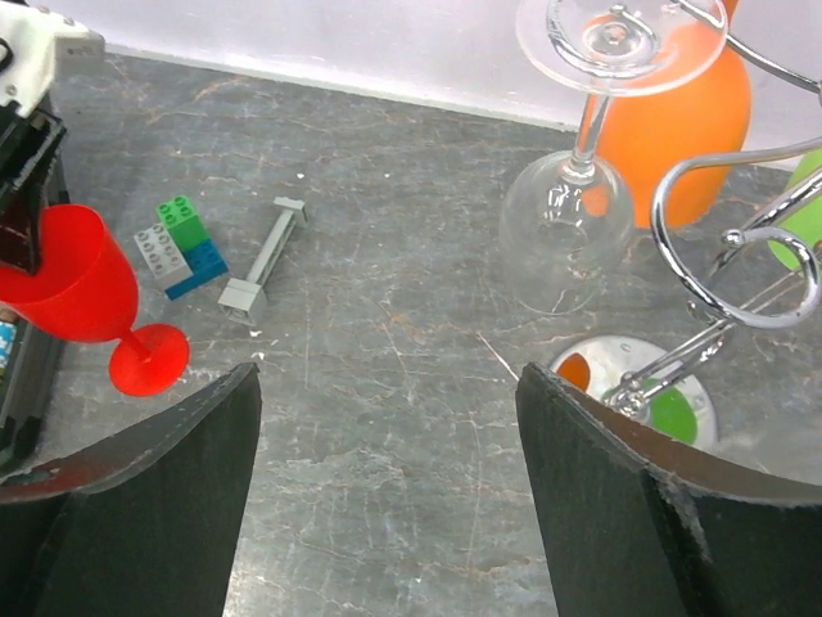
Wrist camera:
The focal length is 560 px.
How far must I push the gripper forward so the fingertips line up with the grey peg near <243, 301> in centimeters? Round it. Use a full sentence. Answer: In the pointing direction, the distance still to close between the jaws and the grey peg near <243, 301> is 25cm.
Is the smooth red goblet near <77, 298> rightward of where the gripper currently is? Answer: No.
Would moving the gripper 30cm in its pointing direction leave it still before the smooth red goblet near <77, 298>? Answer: No.
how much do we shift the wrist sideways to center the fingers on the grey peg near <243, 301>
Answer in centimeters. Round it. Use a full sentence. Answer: To line the gripper up with the grey peg near <243, 301>, it needs to move 14cm left.
